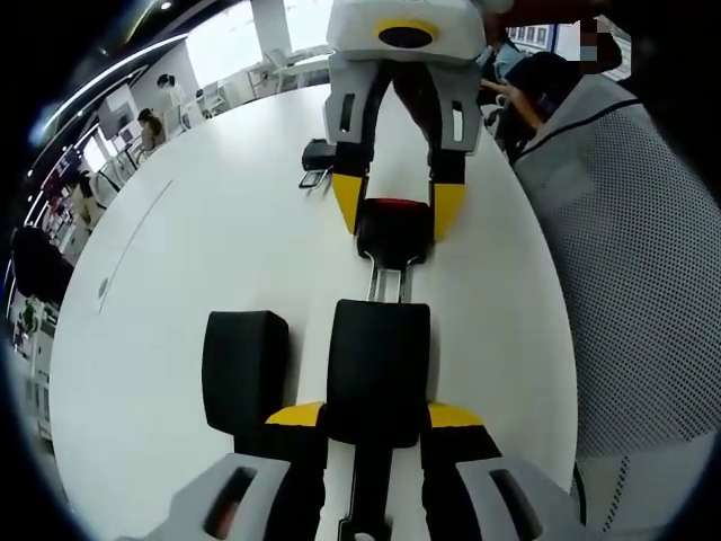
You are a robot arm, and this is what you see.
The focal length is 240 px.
[request] What's the camera's distance to the spot at pixel x=227, y=308?
[reply] 165 mm
[request] Give me the range from the camera to the spot at pixel x=447, y=238.
[reply] 184 mm
[request] From the camera's viewpoint, is the spot at pixel x=300, y=294 closer in than the spot at pixel x=460, y=97?
[reply] no
[request] Give the depth of the spot at pixel x=495, y=354 relative to the camera.
[reply] 139 mm
[request] Check which of the spot at pixel x=190, y=386 and the spot at pixel x=434, y=409 is farther from the camera.
[reply] the spot at pixel x=190, y=386
